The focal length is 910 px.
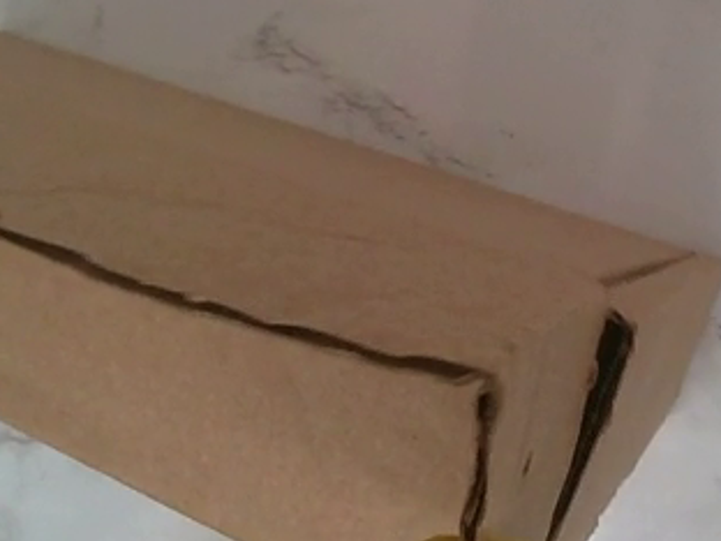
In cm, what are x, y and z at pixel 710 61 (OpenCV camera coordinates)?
(10.1, -6.1, 25.2)

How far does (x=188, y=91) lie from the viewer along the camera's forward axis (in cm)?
33.1

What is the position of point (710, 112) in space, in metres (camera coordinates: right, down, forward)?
(0.101, -0.046, 0.253)

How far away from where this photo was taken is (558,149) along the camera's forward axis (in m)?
0.27

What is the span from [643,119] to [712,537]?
0.411 ft

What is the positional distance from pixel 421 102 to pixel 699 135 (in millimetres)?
88

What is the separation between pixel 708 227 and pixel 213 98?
17.5 cm

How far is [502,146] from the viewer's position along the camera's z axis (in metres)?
0.28

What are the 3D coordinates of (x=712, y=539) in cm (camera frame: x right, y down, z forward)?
(10.4, 8.0, 26.0)

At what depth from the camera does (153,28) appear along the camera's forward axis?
337mm

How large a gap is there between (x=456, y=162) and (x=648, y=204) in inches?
2.45

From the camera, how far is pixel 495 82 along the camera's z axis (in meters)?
0.28

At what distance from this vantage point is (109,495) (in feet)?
1.17

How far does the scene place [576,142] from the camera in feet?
0.89

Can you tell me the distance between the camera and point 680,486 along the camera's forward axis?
0.26m

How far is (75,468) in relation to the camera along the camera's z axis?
1.196 ft
